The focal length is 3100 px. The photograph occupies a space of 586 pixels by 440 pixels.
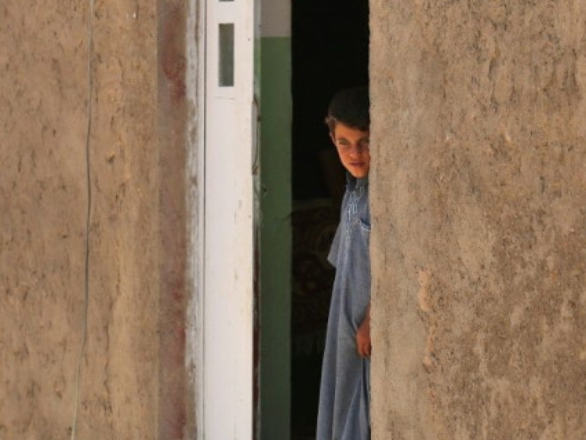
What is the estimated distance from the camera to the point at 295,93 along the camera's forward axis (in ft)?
48.6

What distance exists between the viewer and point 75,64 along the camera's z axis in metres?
11.0

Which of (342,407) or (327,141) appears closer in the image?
(342,407)

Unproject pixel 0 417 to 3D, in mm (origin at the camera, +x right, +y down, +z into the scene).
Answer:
(-1091, 736, 11583)

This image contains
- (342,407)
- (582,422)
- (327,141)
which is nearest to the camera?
(582,422)

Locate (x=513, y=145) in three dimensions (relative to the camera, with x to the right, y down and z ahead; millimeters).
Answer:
(596, -201, 8375)

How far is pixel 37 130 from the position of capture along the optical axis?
1126 centimetres

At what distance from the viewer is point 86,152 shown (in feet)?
36.0

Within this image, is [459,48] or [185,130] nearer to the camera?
[459,48]

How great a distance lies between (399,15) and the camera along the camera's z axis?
9037 mm

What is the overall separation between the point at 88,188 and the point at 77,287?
14.7 inches

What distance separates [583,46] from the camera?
8.01 meters

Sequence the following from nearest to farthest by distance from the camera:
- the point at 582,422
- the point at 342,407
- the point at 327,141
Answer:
the point at 582,422 → the point at 342,407 → the point at 327,141

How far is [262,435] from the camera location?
34.9 ft

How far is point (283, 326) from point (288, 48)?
3.14ft

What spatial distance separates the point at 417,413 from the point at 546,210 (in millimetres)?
1052

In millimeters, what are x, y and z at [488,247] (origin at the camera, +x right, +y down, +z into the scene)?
(540, 76, 8550)

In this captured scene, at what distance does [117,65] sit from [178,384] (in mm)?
1125

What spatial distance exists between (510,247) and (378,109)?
94 cm

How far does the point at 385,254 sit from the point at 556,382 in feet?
3.79

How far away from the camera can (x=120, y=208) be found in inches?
424

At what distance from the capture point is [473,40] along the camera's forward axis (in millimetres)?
8600

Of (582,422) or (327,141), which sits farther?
(327,141)
